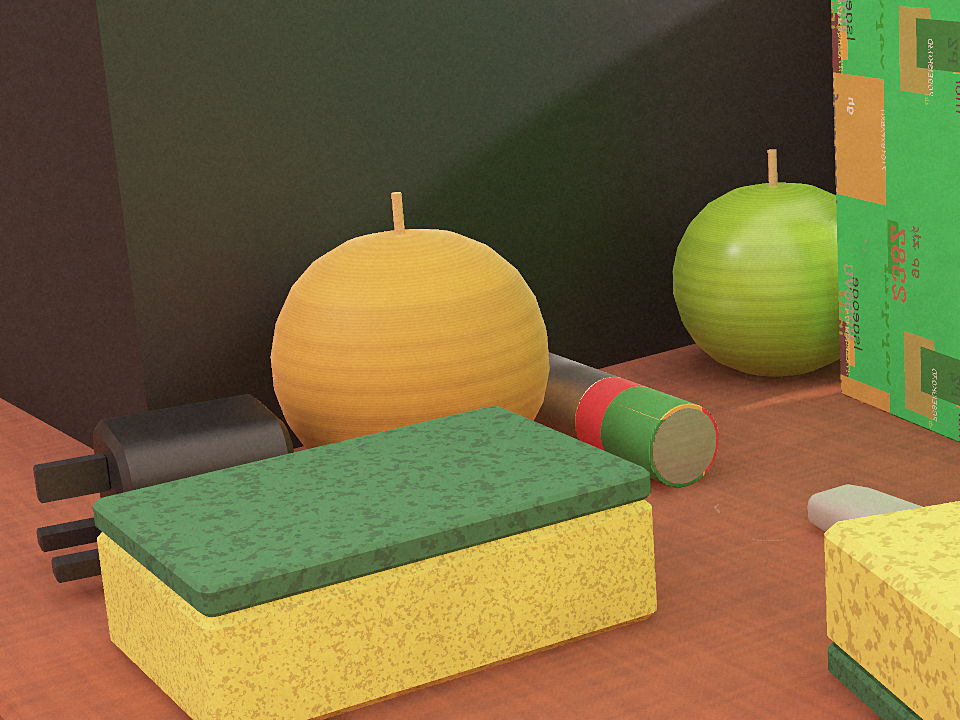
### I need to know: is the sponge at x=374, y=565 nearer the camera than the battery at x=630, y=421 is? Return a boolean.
true

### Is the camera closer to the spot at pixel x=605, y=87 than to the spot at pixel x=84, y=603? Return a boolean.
false

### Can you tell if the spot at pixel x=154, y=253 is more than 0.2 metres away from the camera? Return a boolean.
true

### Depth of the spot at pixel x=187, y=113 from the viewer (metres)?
about 0.480 metres

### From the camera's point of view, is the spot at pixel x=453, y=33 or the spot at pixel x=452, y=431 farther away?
the spot at pixel x=453, y=33

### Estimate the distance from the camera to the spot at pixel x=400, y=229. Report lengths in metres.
about 0.463 metres

